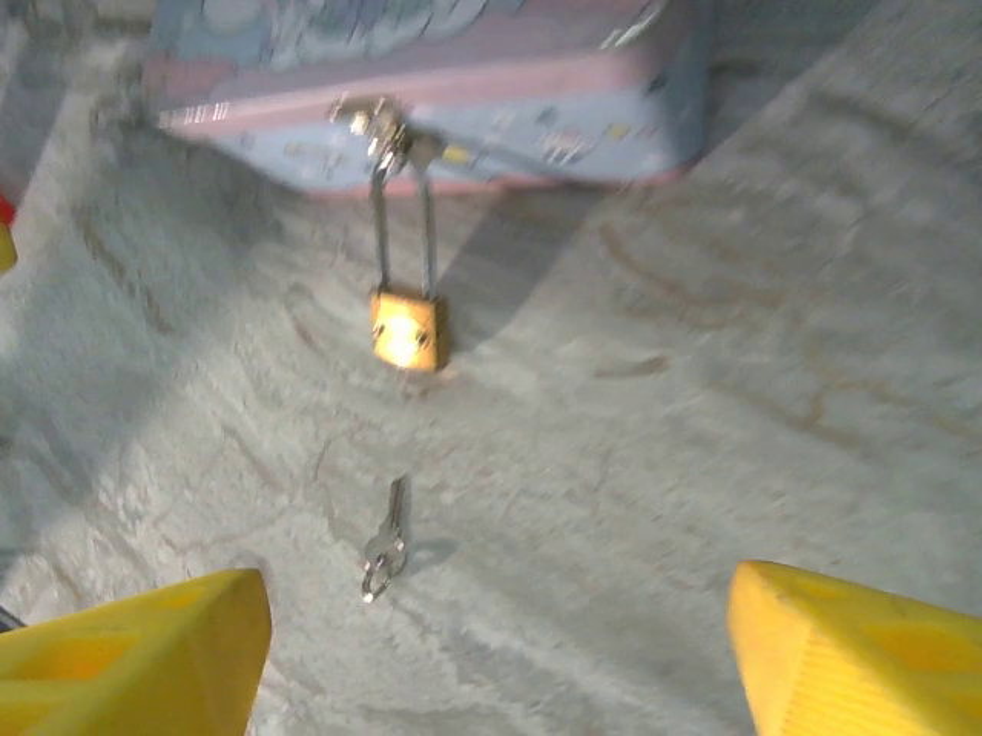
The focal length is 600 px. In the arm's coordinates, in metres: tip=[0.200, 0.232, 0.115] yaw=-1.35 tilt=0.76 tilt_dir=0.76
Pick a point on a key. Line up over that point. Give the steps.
Key: pixel (387, 548)
Going straight down, the gripper lands at: (645, 539)
Offset right in the image ≈ -0.095 m
Offset up in the image ≈ -0.005 m
Image right, in the arm's axes = (cos(yaw), sin(yaw)) = (cos(-1.35), sin(-1.35)) = (0.219, -0.976)
Image up, in the arm's axes = (-sin(yaw), cos(yaw)) = (0.976, 0.219)
Move = offset right × image right + offset up × image up = -0.095 × (0.219, -0.976) + (-0.005) × (0.976, 0.219) = (-0.026, 0.092) m
New position = tip + move = (0.200, 0.232) + (-0.026, 0.092) = (0.174, 0.324) m
Length of the move = √((-0.026)² + 0.092²) = 0.096 m
Lined up already (within 0.02 m)? 0.096 ≥ 0.02, so no
